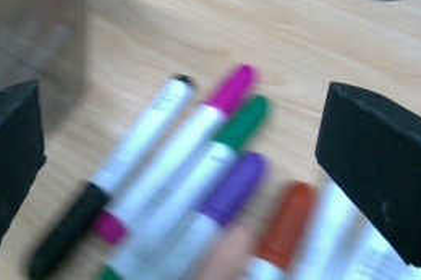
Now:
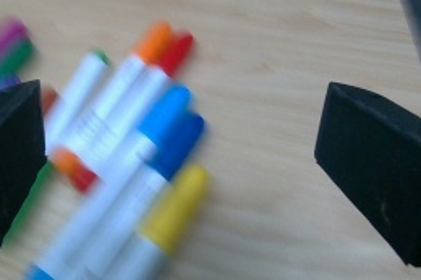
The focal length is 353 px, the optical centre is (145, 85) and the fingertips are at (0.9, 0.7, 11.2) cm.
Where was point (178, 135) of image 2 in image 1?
out of view
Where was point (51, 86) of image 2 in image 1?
[300, 176]
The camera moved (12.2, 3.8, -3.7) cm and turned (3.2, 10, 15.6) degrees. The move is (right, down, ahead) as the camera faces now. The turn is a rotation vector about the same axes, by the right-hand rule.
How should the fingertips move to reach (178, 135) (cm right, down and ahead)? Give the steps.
In image 1: out of view, so can't triangulate
Depth ≈ 19.6 cm
Right of the camera = (x - centre x) × depth / focal length = (178 - 145) × 19.6 / 353 = 1.8 cm
Down from the camera = (y - centre y) × depth / focal length = (135 - 85) × 19.6 / 353 = 2.8 cm
Offset = (right, down, depth) - fingertips = (1.8, 2.8, 19.6) - (0.9, 0.7, 11.2) = (0.9, 2.1, 8.4) cm
If I closed now, would that point be between the fingertips? no
